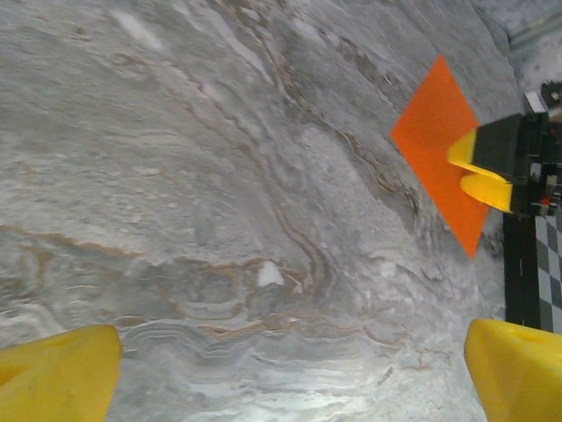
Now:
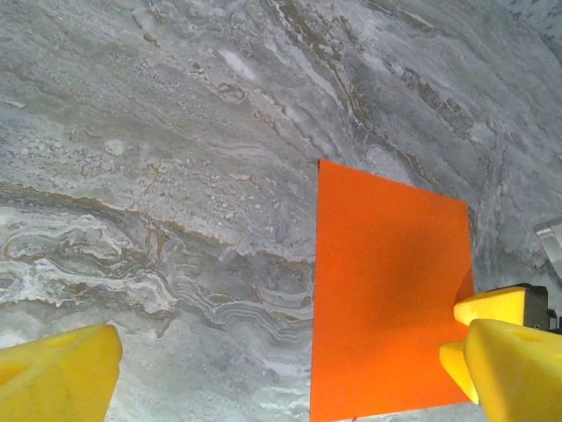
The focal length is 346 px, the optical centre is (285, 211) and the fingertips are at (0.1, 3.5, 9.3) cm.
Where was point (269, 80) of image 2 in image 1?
[180, 50]
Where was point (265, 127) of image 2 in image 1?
[177, 108]
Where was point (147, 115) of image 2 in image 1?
[9, 97]
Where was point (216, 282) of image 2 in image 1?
[123, 302]
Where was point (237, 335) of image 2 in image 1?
[154, 361]
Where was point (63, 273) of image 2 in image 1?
out of view
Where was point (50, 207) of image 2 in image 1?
out of view
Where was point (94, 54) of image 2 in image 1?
out of view
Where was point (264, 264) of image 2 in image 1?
[184, 272]
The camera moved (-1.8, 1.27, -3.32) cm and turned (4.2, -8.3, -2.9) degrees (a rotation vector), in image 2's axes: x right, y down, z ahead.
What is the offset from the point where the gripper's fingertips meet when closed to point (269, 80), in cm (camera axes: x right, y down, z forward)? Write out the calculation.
Match in image 1: (180, 50)
Lens distortion: small
Corrected for the turn = (180, 50) rotated by (-4.2, 8.3, 2.9) degrees = (242, 81)
Shift in x = 242 - 269 = -27 px
Pixels from centre = 242 - 285 = -43 px
Depth = (focal length * move right - pixels from centre * move ahead) / shift = (346 * (-1.8) - (-43) * (-3.32)) / (-27) = (-622.8 - 142.76) / (-27) = -765.56 / (-27) = 28.4 cm
Right of the camera = (x - centre x) * depth / focal length = (269 - 285) * 28.4 / 346 = -1.3 cm
Down from the camera = (y - centre y) * depth / focal length = (80 - 211) * 28.4 / 346 = -10.8 cm
From the fingertips = (right, down, depth) - fingertips = (-1.3, -10.8, 28.4) - (0.1, 3.5, 9.3) = (-1.4, -14.3, 19.1) cm
Between the fingers? no
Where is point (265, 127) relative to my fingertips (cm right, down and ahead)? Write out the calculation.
Match in image 1: (177, 108)
Lens distortion: small
Corrected for the turn = (177, 108) rotated by (-4.2, 8.3, 2.9) degrees = (236, 134)
Shift in x = 236 - 265 = -29 px
Pixels from centre = 236 - 285 = -49 px
Depth = (focal length * move right - pixels from centre * move ahead) / shift = (346 * (-1.8) - (-49) * (-3.32)) / (-29) = (-622.8 - 162.68) / (-29) = -785.48 / (-29) = 27.1 cm
Right of the camera = (x - centre x) * depth / focal length = (265 - 285) * 27.1 / 346 = -1.6 cm
Down from the camera = (y - centre y) * depth / focal length = (127 - 211) * 27.1 / 346 = -6.6 cm
From the fingertips = (right, down, depth) - fingertips = (-1.6, -6.6, 27.1) - (0.1, 3.5, 9.3) = (-1.7, -10.1, 17.8) cm
Between the fingers? no
